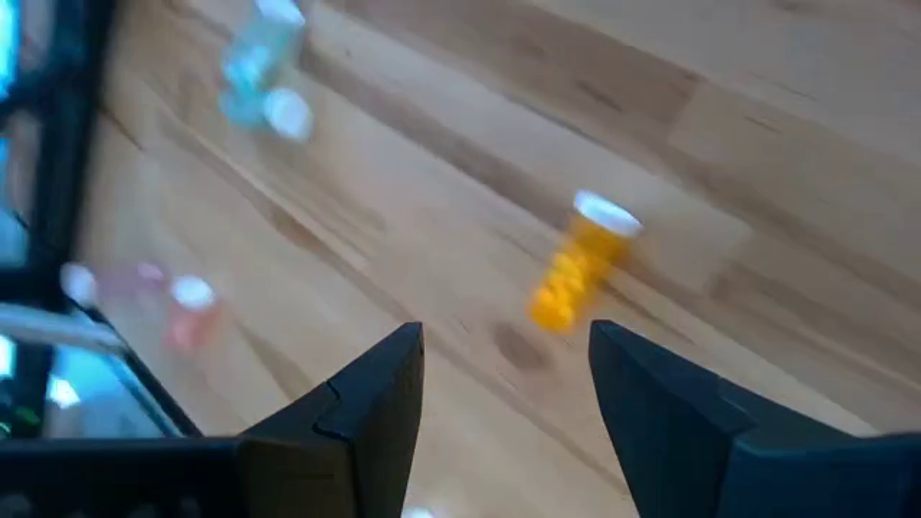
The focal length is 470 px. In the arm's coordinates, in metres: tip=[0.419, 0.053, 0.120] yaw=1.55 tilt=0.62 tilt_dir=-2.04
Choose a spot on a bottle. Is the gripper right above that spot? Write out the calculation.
Bottle: pixel (602, 230)
Going straight down, the gripper lands at: (638, 276)
Gap right in the picture ≈ -0.014 m
Gap up in the picture ≈ 0.021 m
Picture right, in the arm's axes = (cos(yaw), sin(yaw)) = (cos(1.55), sin(1.55)) = (0.021, 1.000)
Picture up, in the arm's axes = (-sin(yaw), cos(yaw)) = (-1.000, 0.021)
Move = gap right × picture right + gap up × picture up = -0.014 × (0.021, 1.000) + 0.021 × (-1.000, 0.021) = (-0.021, -0.014) m
New position = tip + move = (0.419, 0.053) + (-0.021, -0.014) = (0.398, 0.039) m
Length of the move = √((-0.021)² + (-0.014)²) = 0.025 m
Lined up (within 0.02 m)? 0.025 ≥ 0.02, so no
